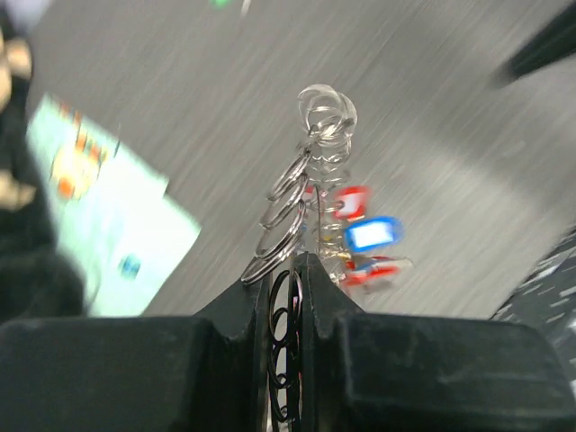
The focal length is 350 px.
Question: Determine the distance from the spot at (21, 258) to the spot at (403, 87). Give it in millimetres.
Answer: Around 495 millimetres

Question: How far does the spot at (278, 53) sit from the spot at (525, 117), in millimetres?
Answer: Around 298 millimetres

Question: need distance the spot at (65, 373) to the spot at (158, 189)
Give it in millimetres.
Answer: Around 448 millimetres

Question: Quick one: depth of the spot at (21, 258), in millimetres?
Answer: Around 413 millimetres

